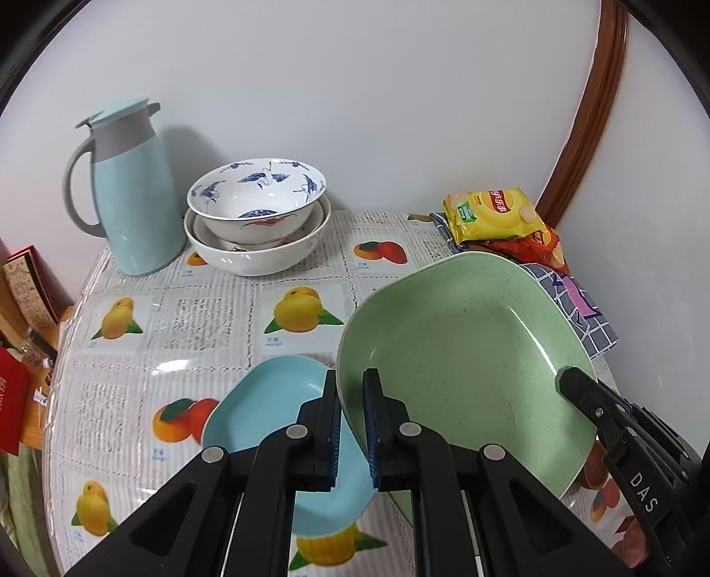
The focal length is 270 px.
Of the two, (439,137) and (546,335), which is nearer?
(546,335)

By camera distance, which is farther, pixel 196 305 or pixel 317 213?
pixel 317 213

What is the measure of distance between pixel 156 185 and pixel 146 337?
0.618 feet

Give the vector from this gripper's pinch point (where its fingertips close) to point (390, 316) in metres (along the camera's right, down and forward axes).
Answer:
(0.022, -0.031, 0.016)

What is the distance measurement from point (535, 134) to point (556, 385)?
0.567 m

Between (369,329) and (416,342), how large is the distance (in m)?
0.031

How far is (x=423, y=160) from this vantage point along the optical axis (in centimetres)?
43.0

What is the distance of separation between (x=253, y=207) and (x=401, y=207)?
0.280m

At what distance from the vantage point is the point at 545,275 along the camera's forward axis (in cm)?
37.0

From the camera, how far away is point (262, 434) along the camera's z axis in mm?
210

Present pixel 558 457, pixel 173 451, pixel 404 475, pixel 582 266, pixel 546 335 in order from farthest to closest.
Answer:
pixel 582 266
pixel 173 451
pixel 546 335
pixel 558 457
pixel 404 475

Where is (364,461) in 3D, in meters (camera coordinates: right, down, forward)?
(0.012, 0.130, 0.208)

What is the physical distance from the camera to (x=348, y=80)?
0.299 metres

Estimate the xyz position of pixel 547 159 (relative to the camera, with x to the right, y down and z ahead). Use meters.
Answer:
(0.470, -0.356, 0.449)

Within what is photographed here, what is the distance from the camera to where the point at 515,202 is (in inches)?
15.42

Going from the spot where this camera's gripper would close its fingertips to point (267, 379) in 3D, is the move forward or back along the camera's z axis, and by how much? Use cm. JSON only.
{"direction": "forward", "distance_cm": 10.3}

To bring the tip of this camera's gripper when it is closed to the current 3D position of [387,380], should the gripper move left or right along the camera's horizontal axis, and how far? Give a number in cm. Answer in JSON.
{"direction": "right", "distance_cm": 2.0}

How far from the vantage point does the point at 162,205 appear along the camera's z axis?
276 mm

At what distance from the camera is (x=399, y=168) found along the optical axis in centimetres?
43.5

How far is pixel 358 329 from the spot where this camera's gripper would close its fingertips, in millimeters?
26

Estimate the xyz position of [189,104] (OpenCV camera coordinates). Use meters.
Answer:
(-0.235, -0.298, 0.261)

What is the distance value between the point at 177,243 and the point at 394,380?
1.189 feet

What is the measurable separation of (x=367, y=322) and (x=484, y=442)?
0.099 m

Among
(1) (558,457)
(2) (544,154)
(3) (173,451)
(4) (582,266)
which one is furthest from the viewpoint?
(4) (582,266)

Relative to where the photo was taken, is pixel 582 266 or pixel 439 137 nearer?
pixel 439 137

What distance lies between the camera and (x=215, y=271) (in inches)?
13.04

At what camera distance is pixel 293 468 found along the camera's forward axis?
66 mm
